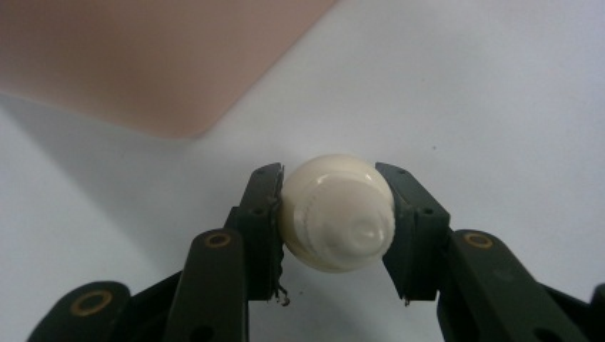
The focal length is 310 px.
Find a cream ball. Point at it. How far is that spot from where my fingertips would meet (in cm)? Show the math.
Where the fingertips would meet: pixel (326, 188), depth ≈ 11.2 cm
Cream ball: pixel (337, 211), depth ≈ 7.4 cm
Ahead = object depth - fingertip depth = 7.4 - 11.2 = -3.8 cm
Right of the fingertips ≈ 0.0 cm
Down from the fingertips ≈ 0.3 cm
Straight-line distance = √(ahead² + right² + down²) = √((-3.8)² + 0.0² + 0.3²) = 3.8 cm
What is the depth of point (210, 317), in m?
0.049
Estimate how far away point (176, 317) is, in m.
0.049
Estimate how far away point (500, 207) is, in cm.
13.0
